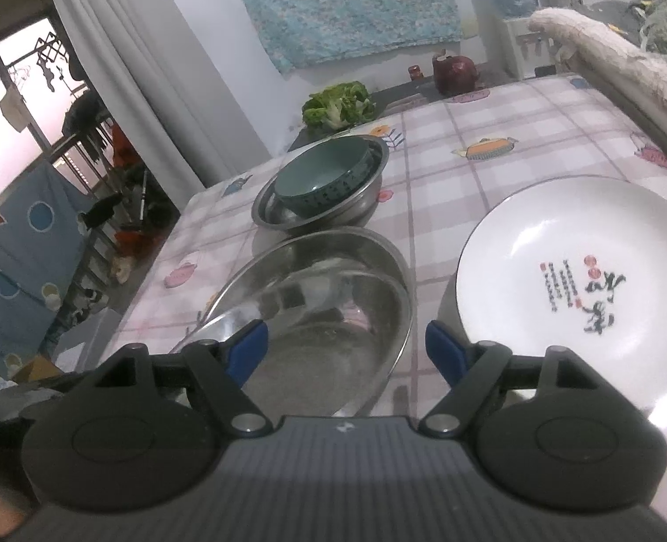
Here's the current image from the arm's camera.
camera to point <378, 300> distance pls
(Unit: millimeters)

240 millimeters from the camera.

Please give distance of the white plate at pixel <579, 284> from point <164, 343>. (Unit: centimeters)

Looks like 41.7 centimeters.

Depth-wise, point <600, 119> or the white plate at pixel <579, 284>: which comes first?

The white plate at pixel <579, 284> is nearer the lens.

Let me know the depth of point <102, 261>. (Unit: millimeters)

It's about 2117 millimeters away.

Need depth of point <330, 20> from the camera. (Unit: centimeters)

It's about 157.6 centimeters away.

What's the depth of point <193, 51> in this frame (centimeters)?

Roughly 134.0 centimeters from the viewpoint.

